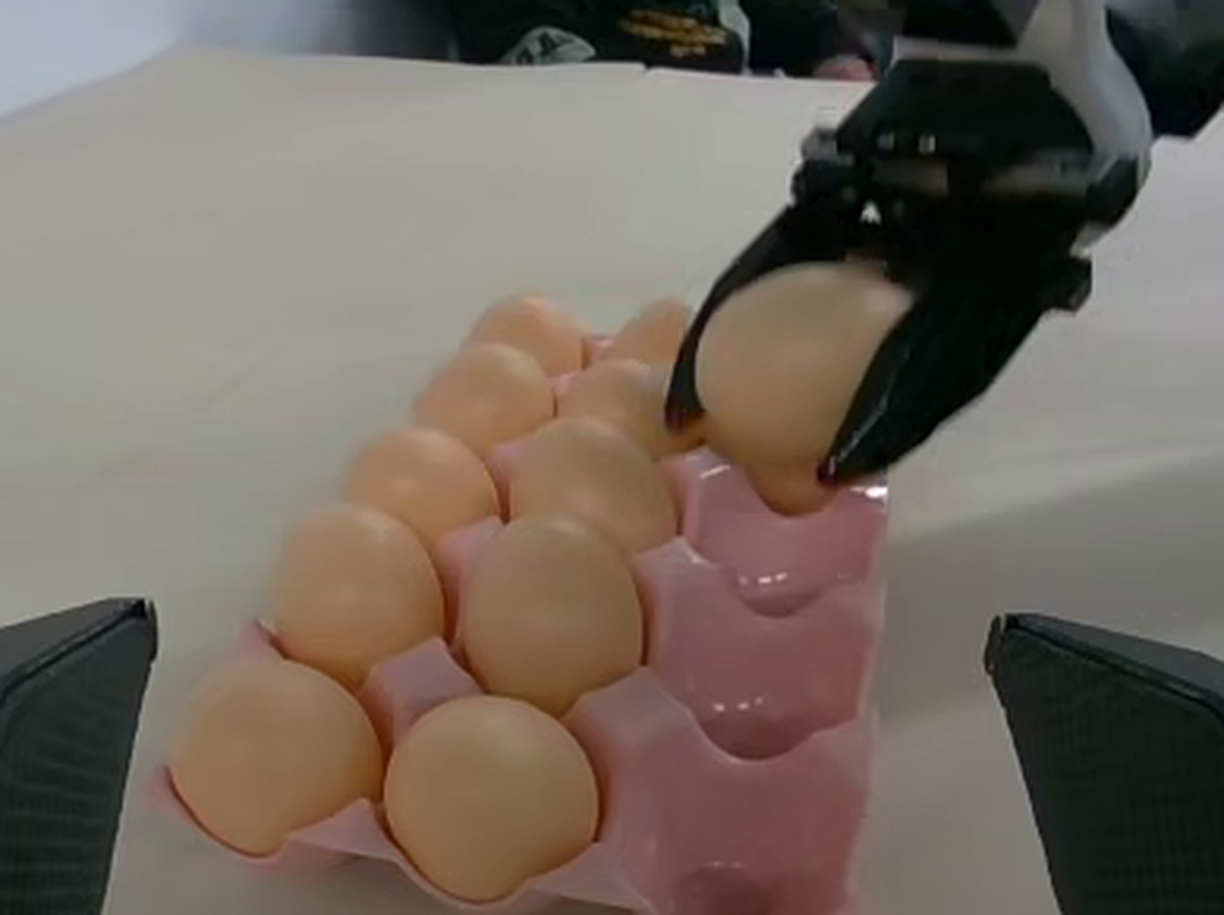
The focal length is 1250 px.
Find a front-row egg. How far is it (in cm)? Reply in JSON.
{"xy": [278, 749], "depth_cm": 23.0}
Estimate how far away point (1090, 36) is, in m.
0.25
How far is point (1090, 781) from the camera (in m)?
0.09
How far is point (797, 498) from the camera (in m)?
0.28
